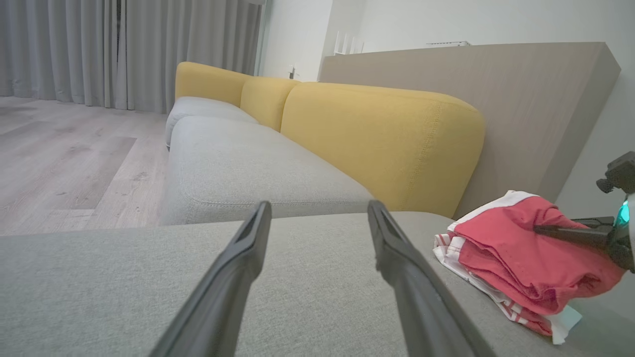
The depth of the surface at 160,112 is 118 inches.
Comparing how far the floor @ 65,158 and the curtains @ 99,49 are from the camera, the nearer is the floor.
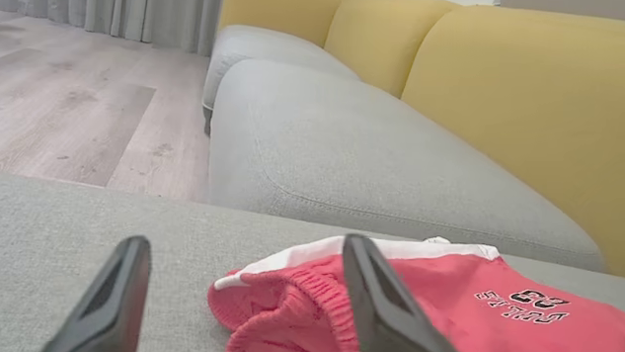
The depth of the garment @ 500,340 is 12 inches.
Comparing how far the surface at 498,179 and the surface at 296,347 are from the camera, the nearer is the surface at 296,347.
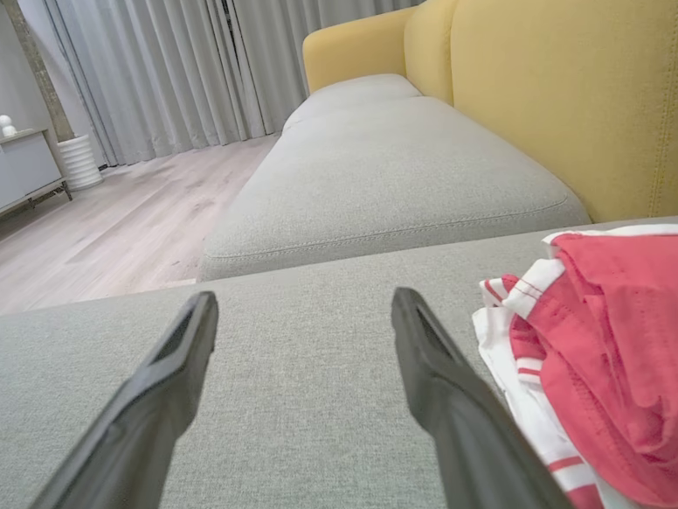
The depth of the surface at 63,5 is 127 inches.
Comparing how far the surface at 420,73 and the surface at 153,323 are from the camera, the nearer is the surface at 153,323.
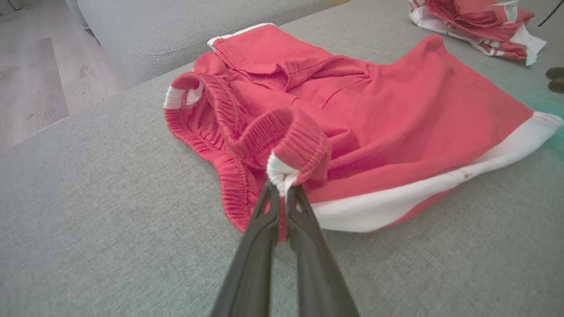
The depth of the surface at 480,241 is 5 inches.
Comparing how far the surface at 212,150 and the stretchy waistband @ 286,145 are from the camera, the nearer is the stretchy waistband @ 286,145.
